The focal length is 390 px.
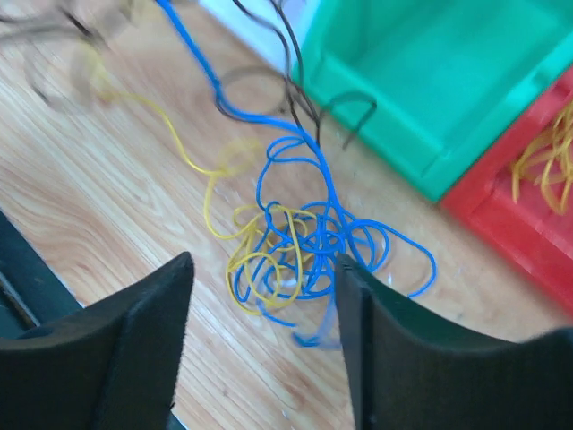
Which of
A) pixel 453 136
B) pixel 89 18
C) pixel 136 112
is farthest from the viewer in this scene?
pixel 89 18

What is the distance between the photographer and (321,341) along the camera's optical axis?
22.9 centimetres

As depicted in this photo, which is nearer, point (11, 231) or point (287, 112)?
point (287, 112)

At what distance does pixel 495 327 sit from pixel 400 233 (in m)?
0.07

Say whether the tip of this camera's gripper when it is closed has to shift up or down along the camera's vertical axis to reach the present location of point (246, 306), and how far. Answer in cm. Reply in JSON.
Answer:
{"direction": "down", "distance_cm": 3.9}

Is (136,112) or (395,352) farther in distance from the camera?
(136,112)

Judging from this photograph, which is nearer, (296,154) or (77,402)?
(77,402)

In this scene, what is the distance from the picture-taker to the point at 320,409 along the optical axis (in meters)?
0.22

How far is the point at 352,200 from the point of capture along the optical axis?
251mm

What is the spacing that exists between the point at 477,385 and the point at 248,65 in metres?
0.28

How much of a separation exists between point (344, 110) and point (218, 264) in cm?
12.5

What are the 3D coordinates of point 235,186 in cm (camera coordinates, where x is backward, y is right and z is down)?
(-26.5, -3.5, -1.9)

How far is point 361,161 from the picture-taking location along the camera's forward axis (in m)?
0.26

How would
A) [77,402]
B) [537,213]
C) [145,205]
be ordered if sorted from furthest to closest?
[145,205]
[537,213]
[77,402]

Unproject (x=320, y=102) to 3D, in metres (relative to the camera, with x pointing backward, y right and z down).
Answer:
(-0.241, 0.021, -0.070)

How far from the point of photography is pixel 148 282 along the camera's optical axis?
4.33 inches

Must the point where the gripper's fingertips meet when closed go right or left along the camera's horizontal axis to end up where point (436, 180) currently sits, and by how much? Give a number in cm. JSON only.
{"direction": "right", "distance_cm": 8.9}

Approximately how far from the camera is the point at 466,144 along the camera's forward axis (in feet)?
0.63

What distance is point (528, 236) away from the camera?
19.1 centimetres

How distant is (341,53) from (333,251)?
0.13 meters

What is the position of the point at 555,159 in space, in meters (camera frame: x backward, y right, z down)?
(-0.232, 0.162, -0.034)

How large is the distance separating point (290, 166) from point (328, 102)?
0.165ft

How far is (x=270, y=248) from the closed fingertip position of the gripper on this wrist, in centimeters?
10.0

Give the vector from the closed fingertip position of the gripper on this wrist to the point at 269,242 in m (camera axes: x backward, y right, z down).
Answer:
(-0.101, -0.003, -0.001)

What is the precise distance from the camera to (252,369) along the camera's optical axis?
229 mm

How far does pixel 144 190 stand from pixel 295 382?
165 mm

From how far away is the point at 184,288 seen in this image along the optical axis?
0.438 ft
